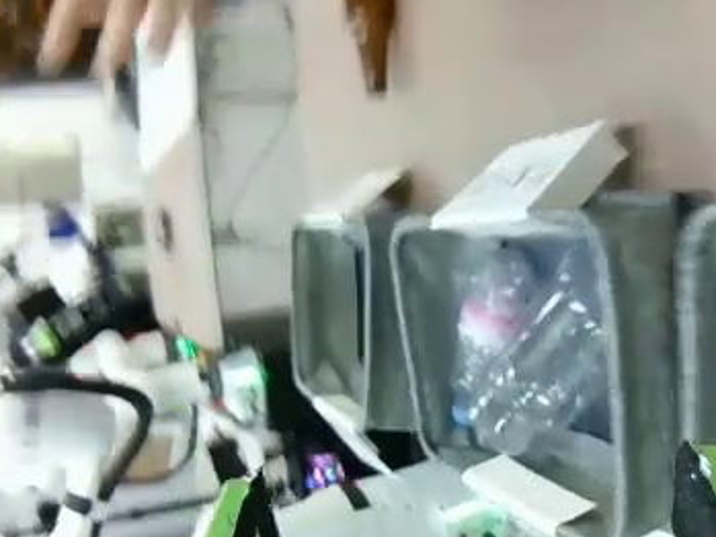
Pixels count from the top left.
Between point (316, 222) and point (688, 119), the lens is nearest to point (688, 119).
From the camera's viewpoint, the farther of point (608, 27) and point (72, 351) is point (72, 351).
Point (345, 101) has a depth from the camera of 97.2 cm.
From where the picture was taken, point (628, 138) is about 50.6 cm away.
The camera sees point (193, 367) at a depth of 206.8 cm.
